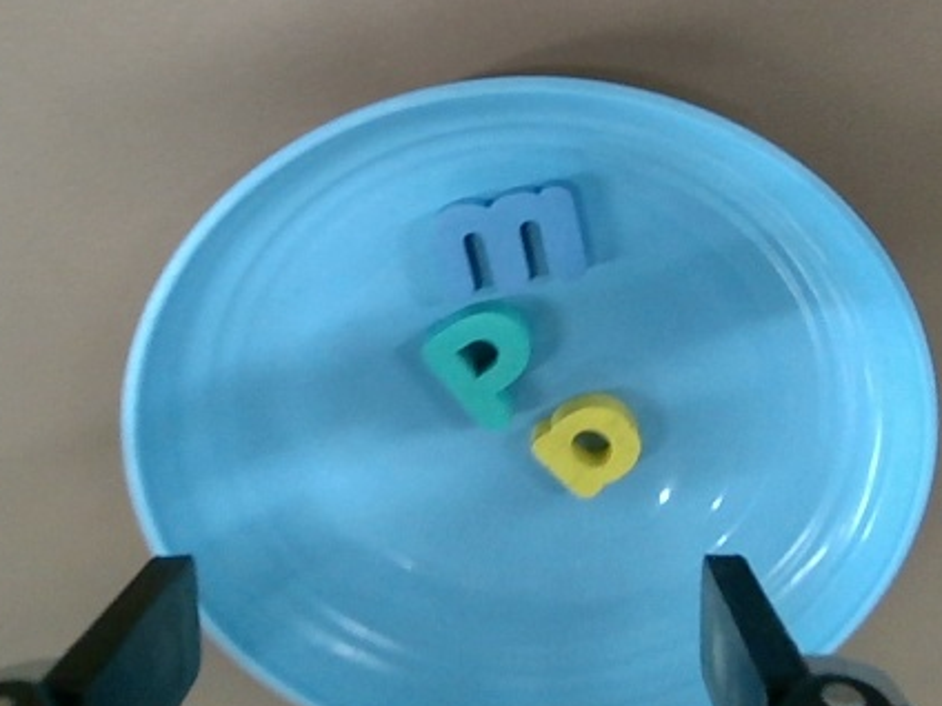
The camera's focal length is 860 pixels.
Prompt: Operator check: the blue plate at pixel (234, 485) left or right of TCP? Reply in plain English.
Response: In the photo, the blue plate at pixel (234, 485) is found to the left of the gripper.

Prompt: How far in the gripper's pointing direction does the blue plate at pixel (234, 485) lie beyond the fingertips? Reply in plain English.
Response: The forward distance from the fingertips along the approach axis to the blue plate at pixel (234, 485) is 0.059 m.

